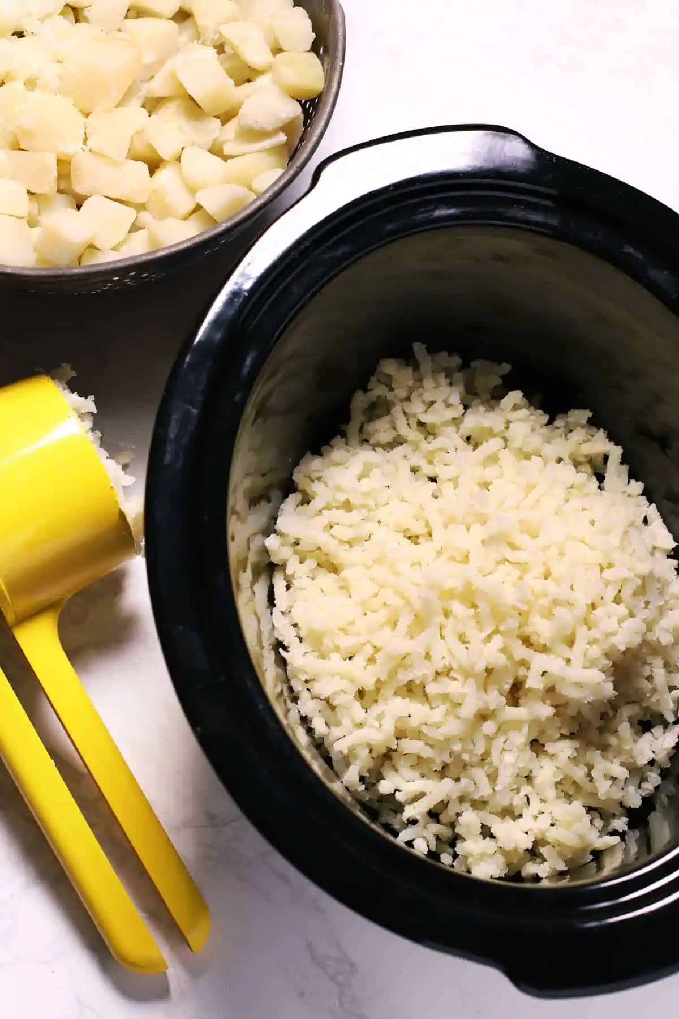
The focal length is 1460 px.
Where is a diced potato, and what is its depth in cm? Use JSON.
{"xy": [101, 72], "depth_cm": 63.8}
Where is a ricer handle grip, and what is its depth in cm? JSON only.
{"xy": [112, 774], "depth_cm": 61.7}
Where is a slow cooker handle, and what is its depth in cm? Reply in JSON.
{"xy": [418, 162], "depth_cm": 55.7}
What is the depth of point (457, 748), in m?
0.563
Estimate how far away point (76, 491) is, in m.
0.606
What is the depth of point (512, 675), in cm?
56.9
